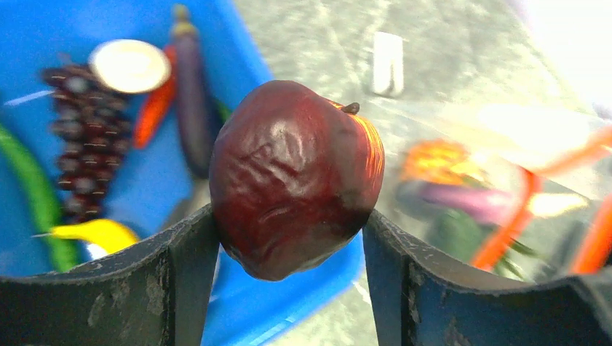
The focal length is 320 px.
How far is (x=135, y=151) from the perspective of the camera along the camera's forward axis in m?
0.389

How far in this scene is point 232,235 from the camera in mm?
116

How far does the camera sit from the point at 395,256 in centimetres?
9.2

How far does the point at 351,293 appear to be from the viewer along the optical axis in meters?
0.418

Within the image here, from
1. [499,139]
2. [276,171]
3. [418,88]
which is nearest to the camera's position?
[276,171]

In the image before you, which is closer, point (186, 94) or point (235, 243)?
point (235, 243)

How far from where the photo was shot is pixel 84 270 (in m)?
0.075

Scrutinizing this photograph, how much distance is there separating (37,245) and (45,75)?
0.604 ft

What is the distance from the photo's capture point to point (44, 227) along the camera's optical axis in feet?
1.082

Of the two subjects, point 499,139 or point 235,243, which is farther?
point 499,139

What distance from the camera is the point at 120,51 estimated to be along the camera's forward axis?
0.365 meters

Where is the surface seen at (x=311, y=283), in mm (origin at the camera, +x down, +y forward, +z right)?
(108, 305, 5)

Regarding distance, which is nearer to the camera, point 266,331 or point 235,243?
point 235,243

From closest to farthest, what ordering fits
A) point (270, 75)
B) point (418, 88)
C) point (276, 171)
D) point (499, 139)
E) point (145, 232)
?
point (276, 171) < point (499, 139) < point (270, 75) < point (145, 232) < point (418, 88)

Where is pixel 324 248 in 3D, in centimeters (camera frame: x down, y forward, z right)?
(3.0, 12.2, 0.7)

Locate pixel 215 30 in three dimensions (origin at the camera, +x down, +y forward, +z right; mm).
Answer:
(-162, 355, -102)

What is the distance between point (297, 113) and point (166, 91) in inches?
13.40

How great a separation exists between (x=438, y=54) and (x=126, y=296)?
2.002ft

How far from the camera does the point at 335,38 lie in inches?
20.11

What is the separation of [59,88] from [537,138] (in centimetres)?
46.8

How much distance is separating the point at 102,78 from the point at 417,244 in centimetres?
38.3

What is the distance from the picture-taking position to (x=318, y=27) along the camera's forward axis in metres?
0.508

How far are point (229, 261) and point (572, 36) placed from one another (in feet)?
2.527
